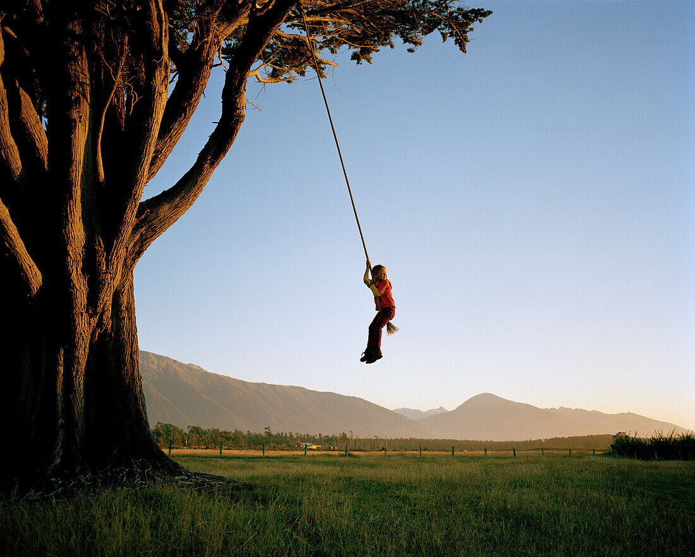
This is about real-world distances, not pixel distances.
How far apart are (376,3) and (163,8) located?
3.85 meters

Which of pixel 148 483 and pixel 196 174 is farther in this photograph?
pixel 196 174

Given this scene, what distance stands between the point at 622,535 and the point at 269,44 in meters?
9.88

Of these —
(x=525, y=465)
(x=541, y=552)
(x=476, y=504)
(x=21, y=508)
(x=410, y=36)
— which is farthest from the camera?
(x=525, y=465)

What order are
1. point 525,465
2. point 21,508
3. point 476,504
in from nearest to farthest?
point 21,508 → point 476,504 → point 525,465

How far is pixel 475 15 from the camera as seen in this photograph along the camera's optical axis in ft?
27.6

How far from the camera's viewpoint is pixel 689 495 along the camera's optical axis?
29.9 feet

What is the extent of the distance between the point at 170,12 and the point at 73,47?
6.96ft

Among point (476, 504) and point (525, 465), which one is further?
point (525, 465)

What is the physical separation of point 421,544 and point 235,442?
3971 centimetres

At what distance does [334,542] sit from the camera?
4.33 meters

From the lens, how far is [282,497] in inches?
241

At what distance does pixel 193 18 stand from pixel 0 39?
8.69ft

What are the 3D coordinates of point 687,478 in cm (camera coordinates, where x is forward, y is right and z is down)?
(1210, 920, 542)

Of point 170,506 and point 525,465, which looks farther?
point 525,465

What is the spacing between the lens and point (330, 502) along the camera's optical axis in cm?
582

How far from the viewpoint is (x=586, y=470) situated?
13.4 metres

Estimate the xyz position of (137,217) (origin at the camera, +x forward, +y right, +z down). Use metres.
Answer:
(6.05, -2.84, -0.83)

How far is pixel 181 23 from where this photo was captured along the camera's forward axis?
747 centimetres

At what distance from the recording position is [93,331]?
19.5 ft

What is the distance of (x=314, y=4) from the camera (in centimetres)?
827

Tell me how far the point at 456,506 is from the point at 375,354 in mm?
2560

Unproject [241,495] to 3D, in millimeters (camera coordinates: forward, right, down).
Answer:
(5715, -1353, 2771)
